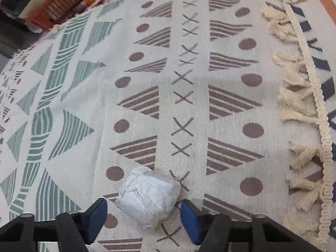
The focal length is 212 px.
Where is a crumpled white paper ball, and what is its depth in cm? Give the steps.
Location: (149, 199)
Opposite edges: (125, 182), (172, 210)
Size in pixels = √((172 − 125)² + (210 − 182)²) = 55 px
Actual size ≈ 4.1 cm
Depth = focal length × actual size ÷ size in pixels = 212 × 4.1 ÷ 55 = 15.8 cm
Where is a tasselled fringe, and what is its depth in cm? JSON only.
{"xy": [322, 106], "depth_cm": 11.7}
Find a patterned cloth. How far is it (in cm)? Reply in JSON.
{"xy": [193, 78], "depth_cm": 17.7}
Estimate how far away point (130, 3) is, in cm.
25.7
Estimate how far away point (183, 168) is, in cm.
16.8
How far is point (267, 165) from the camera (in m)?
0.137
